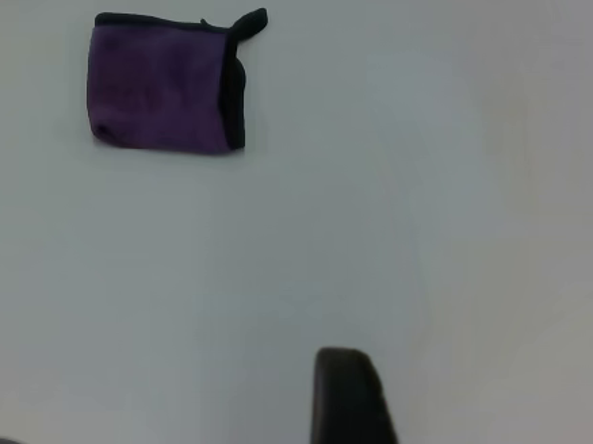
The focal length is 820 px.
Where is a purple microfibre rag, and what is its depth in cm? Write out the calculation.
Location: (167, 81)
Endpoints: (88, 81), (244, 81)
Size in pixels = 244 - 88 = 156 px
Actual size: about 10.9 cm
Depth = focal length * actual size / size in pixels = 820 * 10.9 / 156 = 57.3 cm
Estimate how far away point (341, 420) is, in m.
0.102
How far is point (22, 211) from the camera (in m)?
0.541
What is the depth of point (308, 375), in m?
0.490
